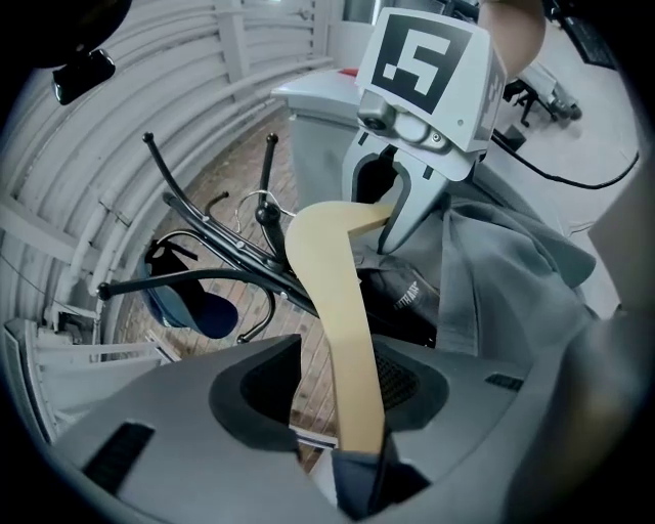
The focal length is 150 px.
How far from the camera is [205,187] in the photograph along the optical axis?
0.834 m

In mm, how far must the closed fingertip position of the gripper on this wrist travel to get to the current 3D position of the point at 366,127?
177

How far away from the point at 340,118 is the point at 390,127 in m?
0.186

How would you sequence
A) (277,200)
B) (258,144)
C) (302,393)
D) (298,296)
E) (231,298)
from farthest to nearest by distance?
(258,144), (277,200), (231,298), (302,393), (298,296)

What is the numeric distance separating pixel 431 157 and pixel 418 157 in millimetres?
11

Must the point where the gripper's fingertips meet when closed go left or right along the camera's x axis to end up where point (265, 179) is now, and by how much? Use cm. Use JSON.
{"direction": "left", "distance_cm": 11.0}

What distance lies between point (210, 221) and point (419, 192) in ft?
0.977

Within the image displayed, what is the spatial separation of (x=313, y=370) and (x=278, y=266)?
59.4 cm

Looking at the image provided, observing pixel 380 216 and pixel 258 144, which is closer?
pixel 380 216

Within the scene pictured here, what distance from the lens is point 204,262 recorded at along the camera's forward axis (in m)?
0.679

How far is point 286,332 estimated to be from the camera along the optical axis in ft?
2.039

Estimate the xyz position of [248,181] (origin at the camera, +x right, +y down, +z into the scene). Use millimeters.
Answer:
(-527, -519, 869)

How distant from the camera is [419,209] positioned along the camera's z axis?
11.6 cm

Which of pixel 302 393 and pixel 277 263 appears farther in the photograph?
pixel 302 393

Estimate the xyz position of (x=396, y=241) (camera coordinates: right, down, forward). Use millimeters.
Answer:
(64, -20, 140)

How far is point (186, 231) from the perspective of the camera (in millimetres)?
226

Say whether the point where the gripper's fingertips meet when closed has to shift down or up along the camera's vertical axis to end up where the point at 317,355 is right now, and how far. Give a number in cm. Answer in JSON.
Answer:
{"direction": "down", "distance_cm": 35.1}

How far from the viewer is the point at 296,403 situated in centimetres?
52.0

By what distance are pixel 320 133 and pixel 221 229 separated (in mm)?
270

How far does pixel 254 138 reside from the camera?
1.040m

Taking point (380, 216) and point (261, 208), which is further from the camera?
point (380, 216)

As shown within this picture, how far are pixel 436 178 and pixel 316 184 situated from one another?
36.3cm

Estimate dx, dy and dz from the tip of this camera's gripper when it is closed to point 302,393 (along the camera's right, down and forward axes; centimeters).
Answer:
(-12.4, 51.4, 42.9)

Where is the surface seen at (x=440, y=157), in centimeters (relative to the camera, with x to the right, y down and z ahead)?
(8.5, -8.0, 8.9)

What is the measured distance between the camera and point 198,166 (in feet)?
2.789

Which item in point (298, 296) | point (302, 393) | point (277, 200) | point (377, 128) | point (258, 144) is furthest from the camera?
point (258, 144)

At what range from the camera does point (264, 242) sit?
29.39 inches
